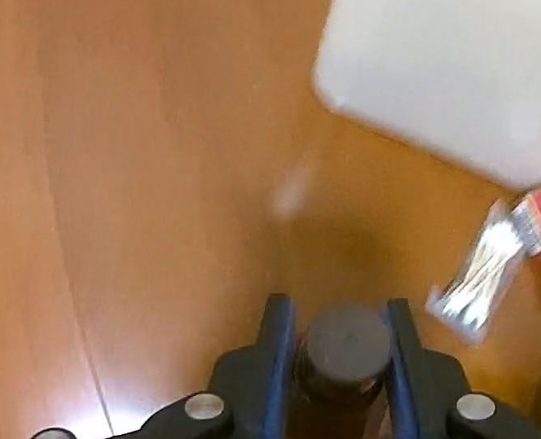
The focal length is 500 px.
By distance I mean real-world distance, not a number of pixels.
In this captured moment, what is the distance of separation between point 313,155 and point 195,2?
16.4 centimetres

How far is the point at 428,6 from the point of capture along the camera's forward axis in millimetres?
250

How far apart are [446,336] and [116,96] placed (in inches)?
11.46

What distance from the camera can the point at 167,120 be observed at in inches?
13.75

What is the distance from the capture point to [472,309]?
32.7cm

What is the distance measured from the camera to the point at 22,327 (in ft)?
0.96

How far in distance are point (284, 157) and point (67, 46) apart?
7.69 inches

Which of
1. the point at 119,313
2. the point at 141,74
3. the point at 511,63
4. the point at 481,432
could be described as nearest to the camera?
the point at 481,432

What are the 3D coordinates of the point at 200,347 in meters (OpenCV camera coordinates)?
(-0.045, 0.080, 0.306)

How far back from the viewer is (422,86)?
312 mm

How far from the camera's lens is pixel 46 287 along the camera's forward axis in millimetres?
304

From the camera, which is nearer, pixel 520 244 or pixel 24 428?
pixel 24 428

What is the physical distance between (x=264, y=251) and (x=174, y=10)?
0.21 meters

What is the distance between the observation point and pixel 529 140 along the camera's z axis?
12.24 inches

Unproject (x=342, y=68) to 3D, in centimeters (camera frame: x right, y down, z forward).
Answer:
(4.9, -10.5, 33.5)

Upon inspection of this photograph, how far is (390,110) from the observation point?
1.136ft

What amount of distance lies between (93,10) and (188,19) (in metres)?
0.08

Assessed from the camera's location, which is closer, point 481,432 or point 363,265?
point 481,432

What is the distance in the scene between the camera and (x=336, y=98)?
36.5 cm

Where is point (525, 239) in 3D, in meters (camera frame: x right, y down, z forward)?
(0.189, 0.017, 0.339)

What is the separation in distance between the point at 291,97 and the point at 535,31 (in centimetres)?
18.8

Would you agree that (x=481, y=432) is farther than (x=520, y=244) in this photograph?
No

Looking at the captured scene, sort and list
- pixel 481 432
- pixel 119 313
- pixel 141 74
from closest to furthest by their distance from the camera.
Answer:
pixel 481 432, pixel 119 313, pixel 141 74
